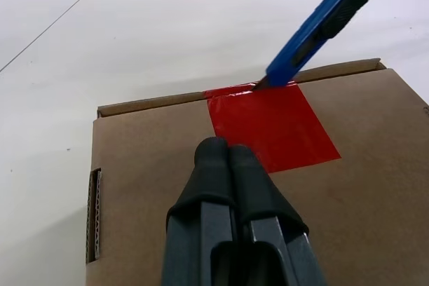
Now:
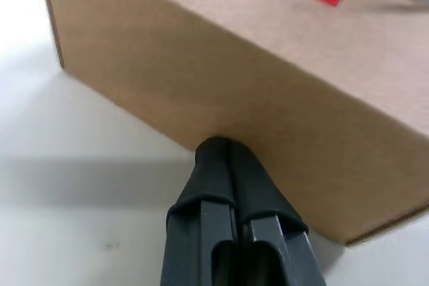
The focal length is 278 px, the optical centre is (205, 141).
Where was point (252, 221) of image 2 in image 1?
on the gripper
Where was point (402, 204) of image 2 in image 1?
out of view
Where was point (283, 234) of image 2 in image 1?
on the gripper
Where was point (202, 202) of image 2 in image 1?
on the gripper
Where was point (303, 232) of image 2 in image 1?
on the gripper
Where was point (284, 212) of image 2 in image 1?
on the gripper
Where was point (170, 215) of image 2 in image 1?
on the gripper
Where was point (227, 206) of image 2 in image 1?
on the gripper
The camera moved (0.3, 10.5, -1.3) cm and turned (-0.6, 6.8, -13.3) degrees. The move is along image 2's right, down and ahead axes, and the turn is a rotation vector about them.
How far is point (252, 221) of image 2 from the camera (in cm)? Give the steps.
Same point in image 1: it moves with the camera, so can't triangulate
Estimated depth: about 5.9 cm
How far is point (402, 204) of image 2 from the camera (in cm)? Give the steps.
Same point in image 1: out of view, so can't triangulate
Estimated depth: about 7.8 cm
